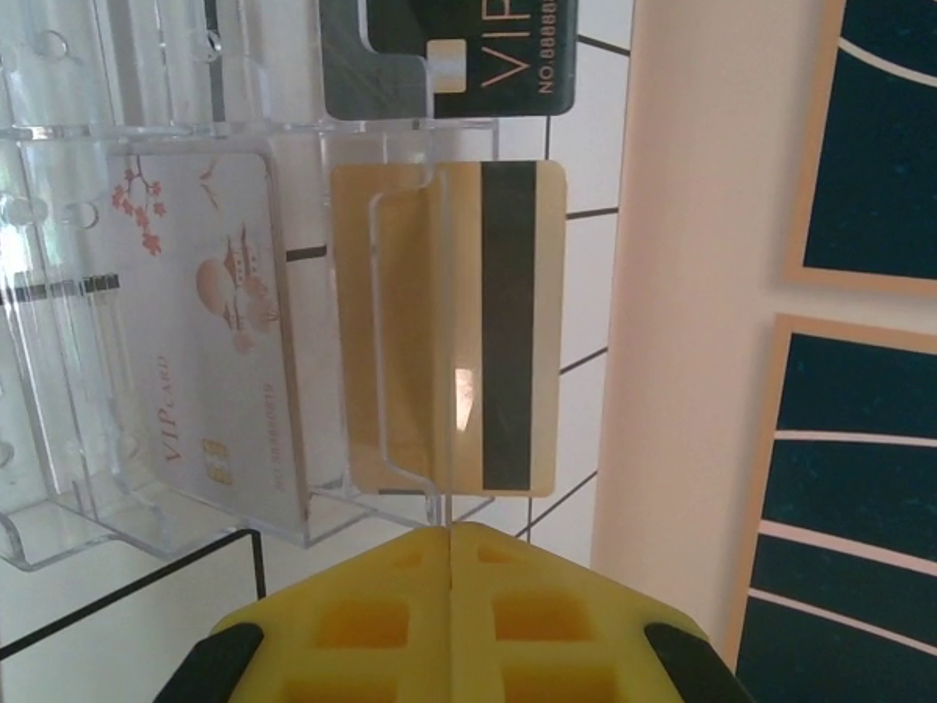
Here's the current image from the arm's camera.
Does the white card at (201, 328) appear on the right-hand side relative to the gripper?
No.
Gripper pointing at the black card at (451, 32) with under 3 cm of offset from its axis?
No.
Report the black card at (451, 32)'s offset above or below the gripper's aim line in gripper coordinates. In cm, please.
Up by 7.1 cm.
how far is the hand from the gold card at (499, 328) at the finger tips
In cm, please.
Approximately 6.6 cm.
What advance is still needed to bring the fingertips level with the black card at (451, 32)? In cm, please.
Approximately 7.4 cm.
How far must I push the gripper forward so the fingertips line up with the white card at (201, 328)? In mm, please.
Approximately 59 mm.
